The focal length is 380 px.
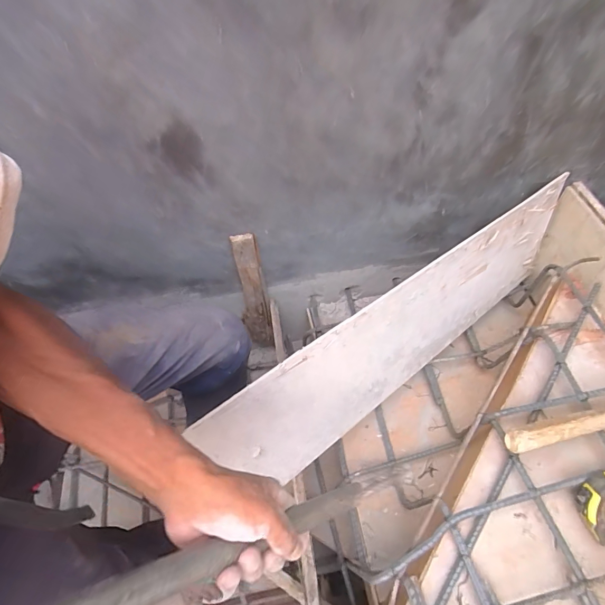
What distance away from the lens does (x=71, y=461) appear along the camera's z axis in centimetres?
116.9

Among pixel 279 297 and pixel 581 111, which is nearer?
pixel 581 111

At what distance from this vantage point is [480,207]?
32.56 inches

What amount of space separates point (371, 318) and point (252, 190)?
1.043ft

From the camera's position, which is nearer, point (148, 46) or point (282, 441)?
point (148, 46)

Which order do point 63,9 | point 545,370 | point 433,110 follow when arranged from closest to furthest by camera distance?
point 63,9, point 433,110, point 545,370

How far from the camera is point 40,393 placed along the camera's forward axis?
32.1 cm

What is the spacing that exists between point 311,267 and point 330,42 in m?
0.481

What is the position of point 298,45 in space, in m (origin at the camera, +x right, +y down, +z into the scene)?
(-0.006, -0.356, 0.525)

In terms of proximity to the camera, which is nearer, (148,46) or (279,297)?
(148,46)

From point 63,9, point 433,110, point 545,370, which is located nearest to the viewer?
point 63,9

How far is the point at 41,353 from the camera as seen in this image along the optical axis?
0.320m

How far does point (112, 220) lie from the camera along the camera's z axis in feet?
2.300

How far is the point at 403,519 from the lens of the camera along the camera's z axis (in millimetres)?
771

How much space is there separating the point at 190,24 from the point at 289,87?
0.156m

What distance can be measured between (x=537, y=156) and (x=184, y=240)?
0.706 m

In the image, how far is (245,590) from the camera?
3.341ft

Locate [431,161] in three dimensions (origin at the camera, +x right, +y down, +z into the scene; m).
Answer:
(0.241, -0.263, 0.710)

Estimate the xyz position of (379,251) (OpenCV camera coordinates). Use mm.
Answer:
(185, -122, 913)

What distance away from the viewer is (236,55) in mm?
514

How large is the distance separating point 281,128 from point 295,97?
0.169ft

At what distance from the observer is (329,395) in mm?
690

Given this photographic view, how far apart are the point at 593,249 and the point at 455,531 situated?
632 mm
